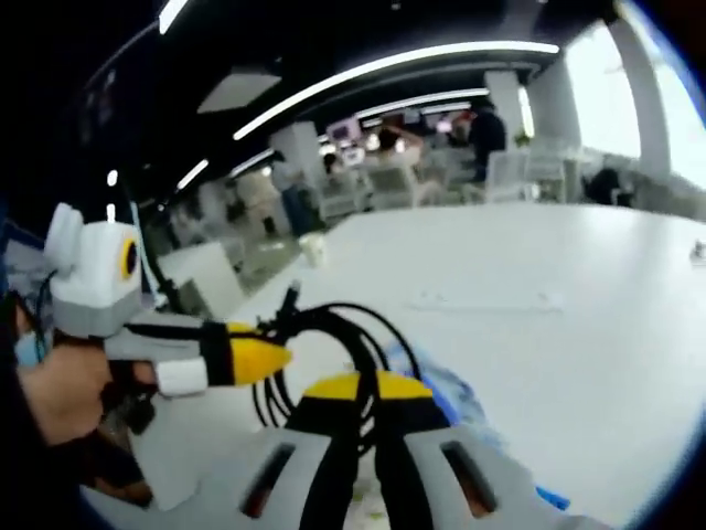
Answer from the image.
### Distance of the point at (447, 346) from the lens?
The depth is 0.32 metres.

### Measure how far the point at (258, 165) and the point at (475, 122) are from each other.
Roughly 4.75 metres.

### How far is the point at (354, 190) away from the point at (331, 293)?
They're about 2.39 metres apart.

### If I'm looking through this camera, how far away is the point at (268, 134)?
It's roughly 4.76 metres from the lens.

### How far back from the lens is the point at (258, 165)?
4.77 metres or so.

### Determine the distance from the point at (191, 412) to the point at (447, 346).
roughly 0.47 metres

